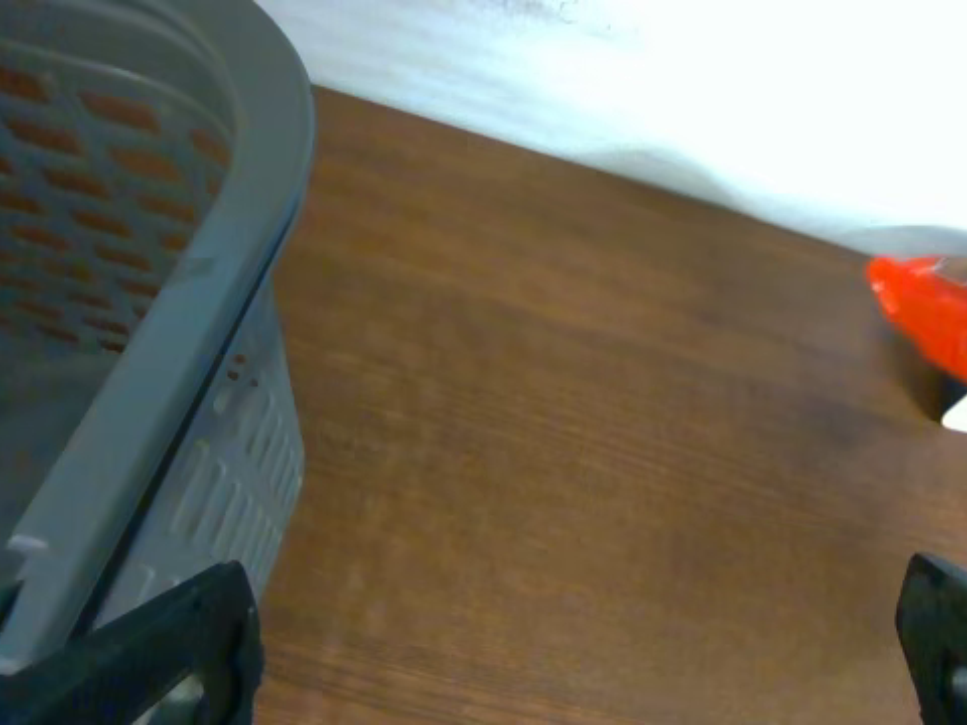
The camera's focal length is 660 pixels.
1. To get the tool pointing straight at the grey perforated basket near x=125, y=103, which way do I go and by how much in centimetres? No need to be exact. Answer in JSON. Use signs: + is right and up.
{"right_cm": -15, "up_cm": 6}
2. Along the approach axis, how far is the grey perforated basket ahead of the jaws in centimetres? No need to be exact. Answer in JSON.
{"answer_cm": 16}
